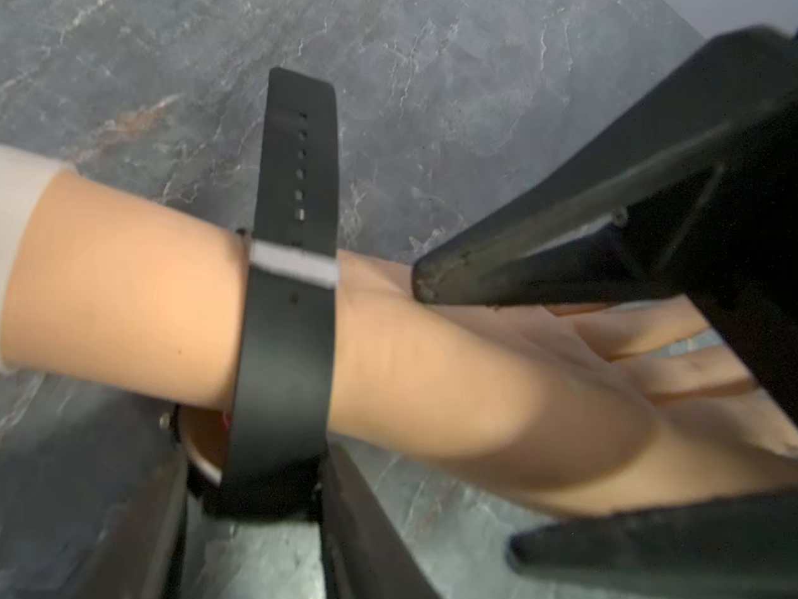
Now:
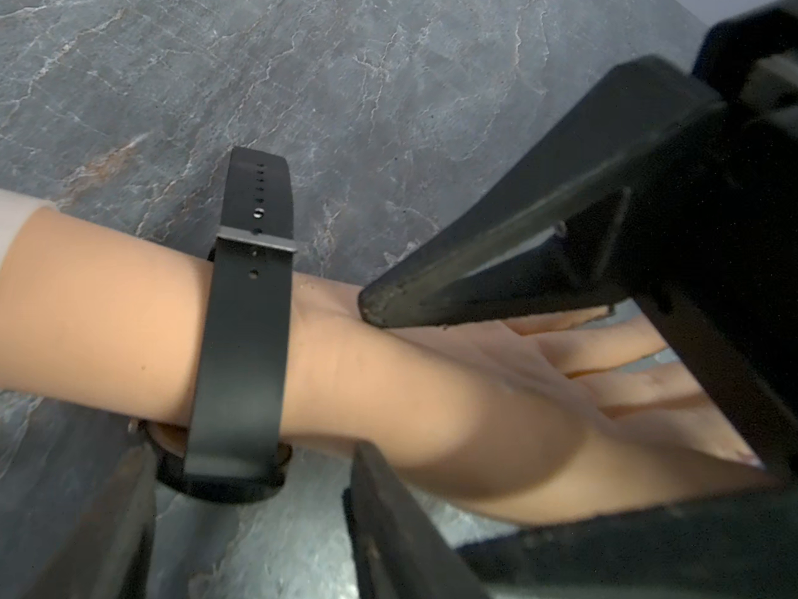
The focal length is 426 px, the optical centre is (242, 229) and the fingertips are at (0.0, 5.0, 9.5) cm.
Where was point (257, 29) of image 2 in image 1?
[290, 7]
